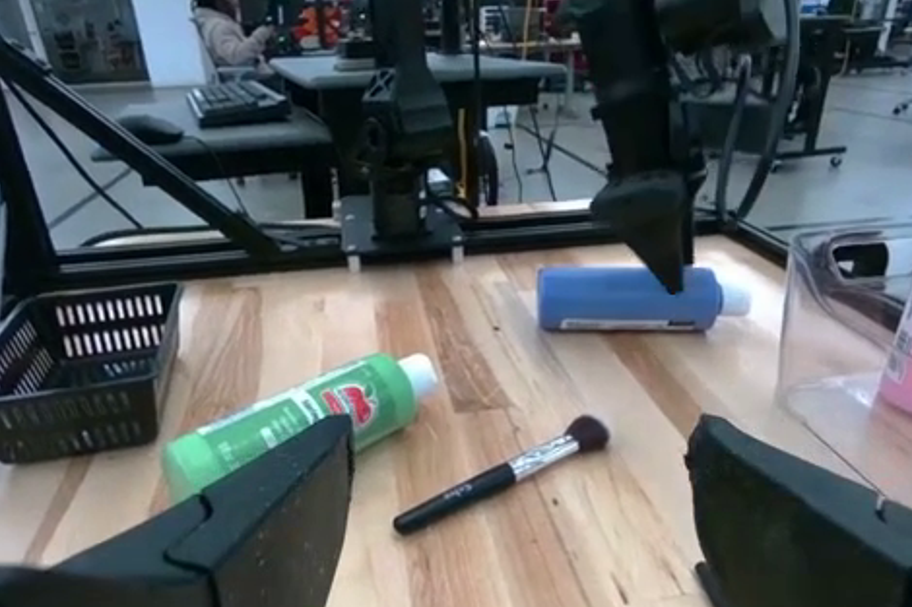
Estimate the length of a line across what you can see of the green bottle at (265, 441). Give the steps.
True size ≈ 16.3 cm
Endpoints: (168, 481), (434, 374)
Size in pixels = √((434 - 168)² + (481 - 374)²) = 287 px
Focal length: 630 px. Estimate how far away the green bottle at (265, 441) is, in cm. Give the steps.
Depth = focal length × true size / size in pixels = 630 × 16.3 / 287 = 35.8 cm
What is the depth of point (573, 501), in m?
0.334
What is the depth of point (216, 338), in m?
0.517
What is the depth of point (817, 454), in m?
0.362
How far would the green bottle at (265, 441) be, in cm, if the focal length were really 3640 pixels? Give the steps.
Depth = focal length × true size / size in pixels = 3640 × 16.3 / 287 = 206.7 cm
